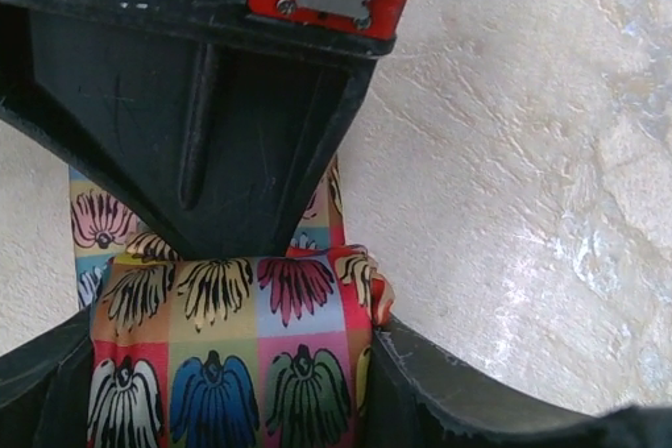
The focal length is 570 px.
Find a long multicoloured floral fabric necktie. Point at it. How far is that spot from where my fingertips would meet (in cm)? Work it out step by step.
Where the fingertips would meet: at (243, 287), depth ~ 14.8 cm
Long multicoloured floral fabric necktie: at (231, 336), depth ~ 10.0 cm
Forward = object depth - fingertip depth = 10.0 - 14.8 = -4.8 cm
Right of the fingertips ~ 0.0 cm
Down from the fingertips ~ 0.1 cm
Distance = sqrt(forward**2 + right**2 + down**2) = sqrt((-4.8)**2 + 0.0**2 + 0.1**2) = 4.8 cm
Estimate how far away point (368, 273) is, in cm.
11.3
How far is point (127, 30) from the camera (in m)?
0.092
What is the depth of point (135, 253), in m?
0.126
